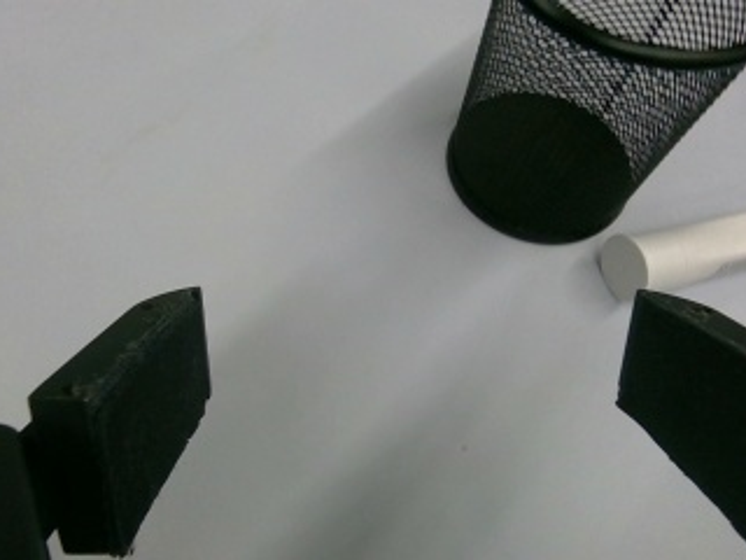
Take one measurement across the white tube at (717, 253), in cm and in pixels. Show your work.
True span ≈ 2.0 cm
Opposite edges: (712, 223), (721, 271)
Span in the image = √((721 − 712)² + (271 − 223)²) = 49 px
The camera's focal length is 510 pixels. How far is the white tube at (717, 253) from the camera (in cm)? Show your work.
Depth = focal length × true span ÷ span in the image = 510 × 2.0 ÷ 49 = 20.8 cm
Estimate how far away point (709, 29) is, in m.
0.174
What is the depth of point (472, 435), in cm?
18.4
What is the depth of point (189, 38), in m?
0.275
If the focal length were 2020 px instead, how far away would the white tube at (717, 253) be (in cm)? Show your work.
Depth = focal length × true span ÷ span in the image = 2020 × 2.0 ÷ 49 = 82.4 cm
